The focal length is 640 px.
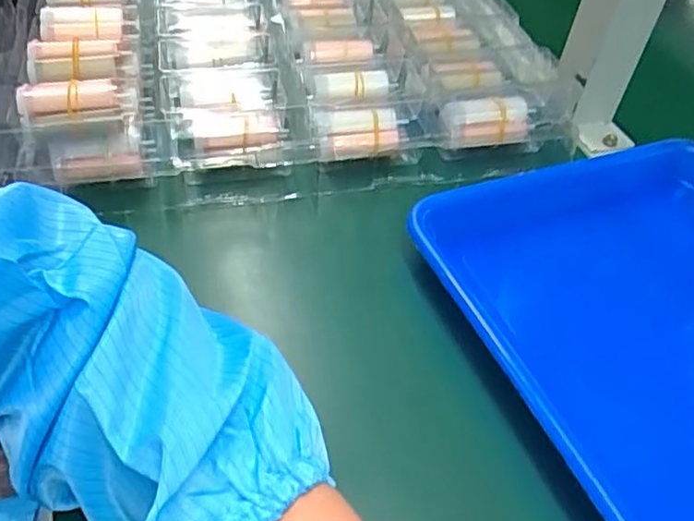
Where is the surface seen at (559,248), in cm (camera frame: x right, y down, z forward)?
(14.8, -0.9, 45.9)

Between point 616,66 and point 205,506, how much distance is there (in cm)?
44.3

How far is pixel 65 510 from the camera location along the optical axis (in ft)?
0.921

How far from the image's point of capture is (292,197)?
0.453 meters

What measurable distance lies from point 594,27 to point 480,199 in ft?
0.546

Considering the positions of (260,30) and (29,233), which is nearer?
(29,233)

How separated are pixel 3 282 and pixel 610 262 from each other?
390mm

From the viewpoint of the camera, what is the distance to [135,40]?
48.3 centimetres

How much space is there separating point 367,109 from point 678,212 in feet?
0.775

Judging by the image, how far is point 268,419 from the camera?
25.7cm

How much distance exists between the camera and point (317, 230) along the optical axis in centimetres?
45.2

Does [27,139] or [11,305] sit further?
[27,139]

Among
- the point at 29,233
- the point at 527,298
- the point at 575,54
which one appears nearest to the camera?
the point at 29,233

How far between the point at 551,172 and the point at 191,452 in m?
0.324

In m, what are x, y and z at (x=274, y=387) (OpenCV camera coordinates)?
(-0.032, 0.055, 0.274)

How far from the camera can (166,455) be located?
0.229m

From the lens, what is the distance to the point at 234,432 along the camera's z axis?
0.256m

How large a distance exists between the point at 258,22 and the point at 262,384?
1.230 feet

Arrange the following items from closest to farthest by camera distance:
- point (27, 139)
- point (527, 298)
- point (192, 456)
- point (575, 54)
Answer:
point (192, 456), point (27, 139), point (527, 298), point (575, 54)

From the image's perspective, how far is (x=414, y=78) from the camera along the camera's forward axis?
50.3cm

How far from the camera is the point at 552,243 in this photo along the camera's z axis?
458 mm

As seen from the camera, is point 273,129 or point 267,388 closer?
point 267,388

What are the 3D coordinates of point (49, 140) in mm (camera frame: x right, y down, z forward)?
(-199, -80, 413)
